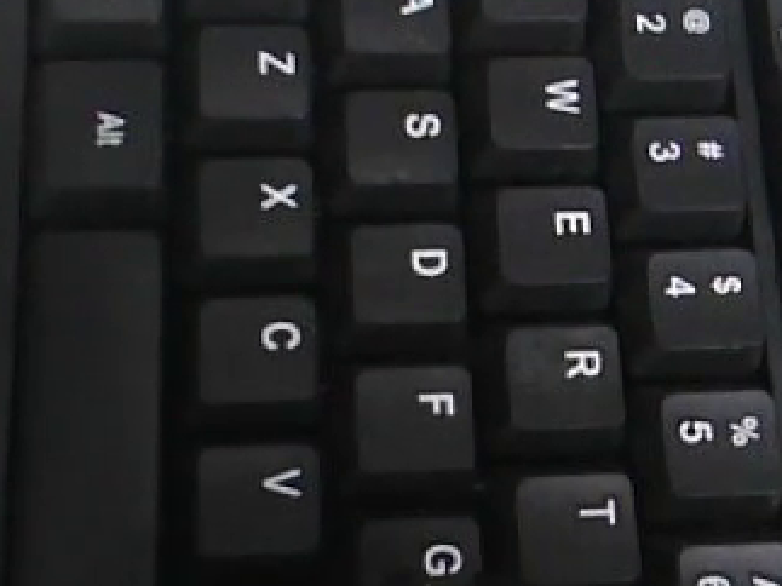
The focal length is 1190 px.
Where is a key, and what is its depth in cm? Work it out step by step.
Position in the image: (98, 153)
Endpoints: (96, 64), (96, 223)
Apparent size = 223 - 64 = 159 px
Real size ~ 2.2 cm
Depth = focal length * real size / apparent size = 1190 * 2.2 / 159 = 16.5 cm
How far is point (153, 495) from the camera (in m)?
0.14
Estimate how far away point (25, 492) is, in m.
0.14
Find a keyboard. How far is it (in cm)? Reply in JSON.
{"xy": [371, 219], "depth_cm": 15.4}
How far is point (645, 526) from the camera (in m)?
0.15
